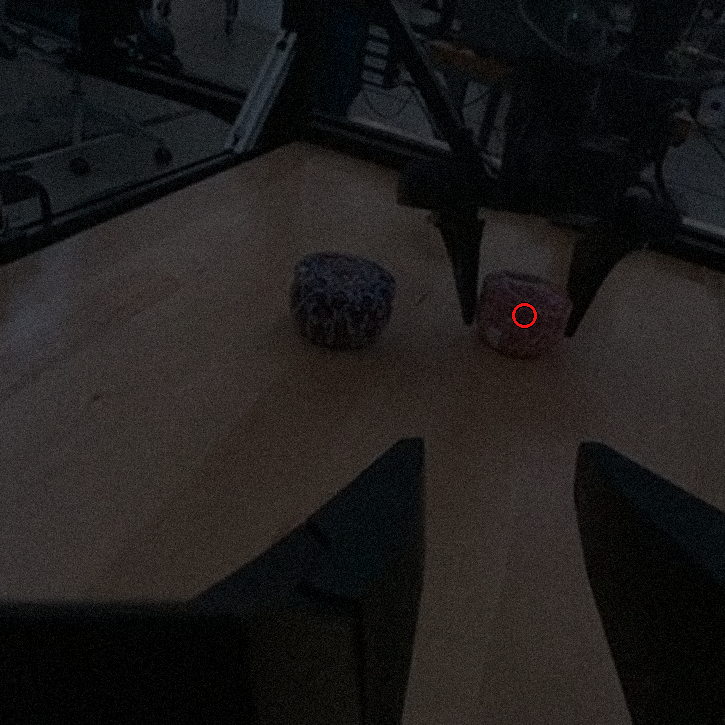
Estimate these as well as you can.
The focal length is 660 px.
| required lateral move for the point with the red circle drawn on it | Right |
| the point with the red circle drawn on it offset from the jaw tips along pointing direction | 0.307 meters |
